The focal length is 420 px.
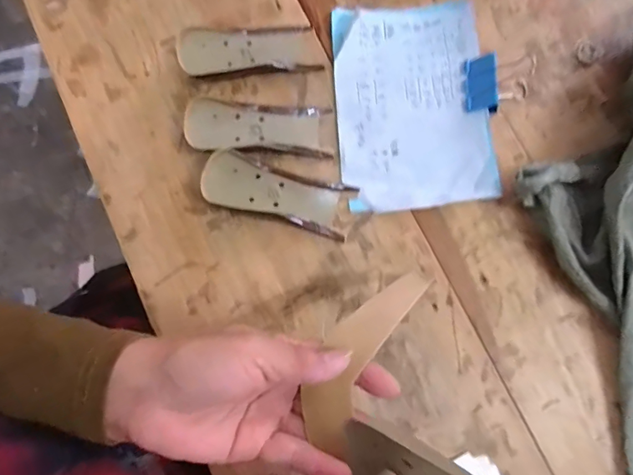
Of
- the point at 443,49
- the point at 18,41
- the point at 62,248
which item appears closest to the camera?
the point at 443,49

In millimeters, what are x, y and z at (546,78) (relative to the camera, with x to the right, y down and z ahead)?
(215, -149, 394)

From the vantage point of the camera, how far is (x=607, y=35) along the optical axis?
399mm

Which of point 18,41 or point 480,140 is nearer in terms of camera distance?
point 480,140

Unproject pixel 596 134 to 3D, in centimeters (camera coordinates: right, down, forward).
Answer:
(25.5, -9.4, 38.4)

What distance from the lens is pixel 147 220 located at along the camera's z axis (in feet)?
1.162

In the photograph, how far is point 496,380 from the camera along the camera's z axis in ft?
1.115

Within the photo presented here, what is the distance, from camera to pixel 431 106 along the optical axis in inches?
15.14

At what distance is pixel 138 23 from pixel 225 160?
16.5cm

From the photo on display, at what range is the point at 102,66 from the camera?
379 mm

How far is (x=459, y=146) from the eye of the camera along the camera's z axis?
0.373 meters

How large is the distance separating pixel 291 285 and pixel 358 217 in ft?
0.267

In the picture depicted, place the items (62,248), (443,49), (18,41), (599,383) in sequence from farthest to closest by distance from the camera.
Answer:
(18,41)
(62,248)
(443,49)
(599,383)

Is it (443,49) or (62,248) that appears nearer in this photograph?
(443,49)

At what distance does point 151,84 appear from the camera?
1.240 ft

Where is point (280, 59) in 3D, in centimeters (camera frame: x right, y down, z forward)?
(-3.2, -16.1, 38.2)

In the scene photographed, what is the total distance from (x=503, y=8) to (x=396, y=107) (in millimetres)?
152

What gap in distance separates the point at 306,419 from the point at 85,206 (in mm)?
1007

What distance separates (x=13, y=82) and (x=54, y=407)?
124.3 cm

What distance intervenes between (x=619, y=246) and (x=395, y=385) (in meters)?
0.214

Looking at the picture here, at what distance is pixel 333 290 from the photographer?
351 mm

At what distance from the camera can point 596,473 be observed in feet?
1.063

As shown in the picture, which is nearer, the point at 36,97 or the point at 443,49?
the point at 443,49
